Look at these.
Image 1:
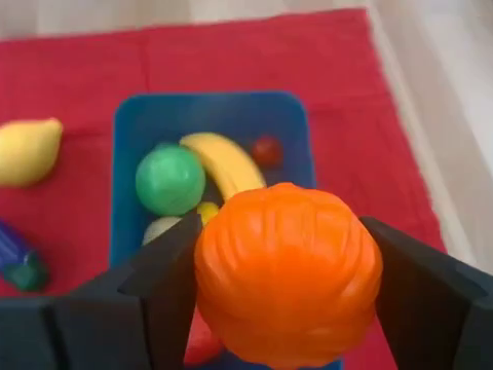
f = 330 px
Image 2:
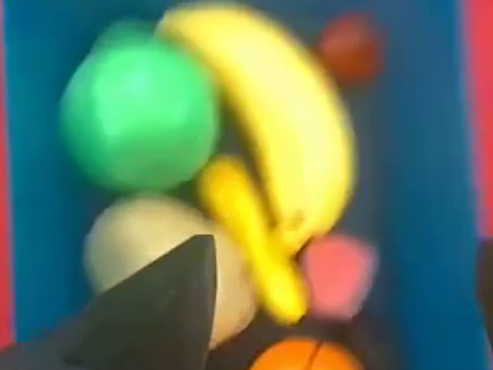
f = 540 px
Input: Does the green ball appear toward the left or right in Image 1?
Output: left
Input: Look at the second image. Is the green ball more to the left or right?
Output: left
